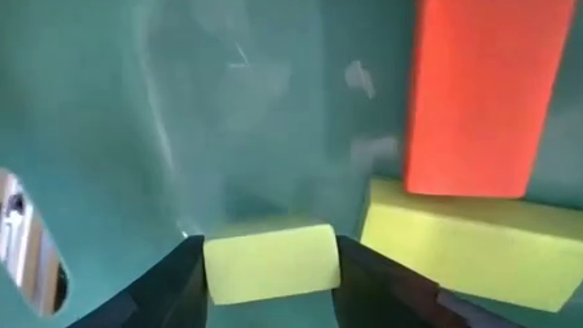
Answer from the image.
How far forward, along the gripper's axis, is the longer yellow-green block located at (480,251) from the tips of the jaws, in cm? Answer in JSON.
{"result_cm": 1.3}

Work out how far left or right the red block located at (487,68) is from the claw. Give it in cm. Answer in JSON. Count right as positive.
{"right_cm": 4.6}

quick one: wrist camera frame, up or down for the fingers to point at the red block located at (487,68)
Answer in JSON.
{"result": "up"}

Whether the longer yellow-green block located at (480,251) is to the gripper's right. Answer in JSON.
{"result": true}

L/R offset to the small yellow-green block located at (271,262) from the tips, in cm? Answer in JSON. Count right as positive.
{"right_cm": -0.2}

